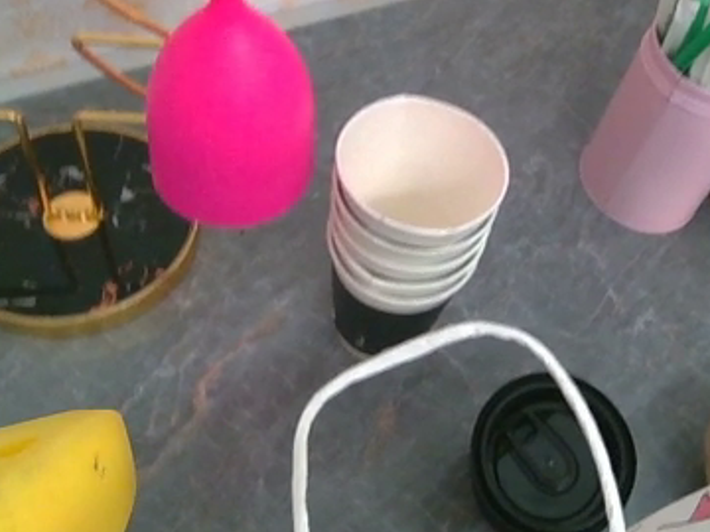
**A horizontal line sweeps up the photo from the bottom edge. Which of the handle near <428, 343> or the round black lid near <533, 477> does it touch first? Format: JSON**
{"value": "the round black lid"}

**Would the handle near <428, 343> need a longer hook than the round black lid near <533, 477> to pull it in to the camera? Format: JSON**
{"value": "no"}

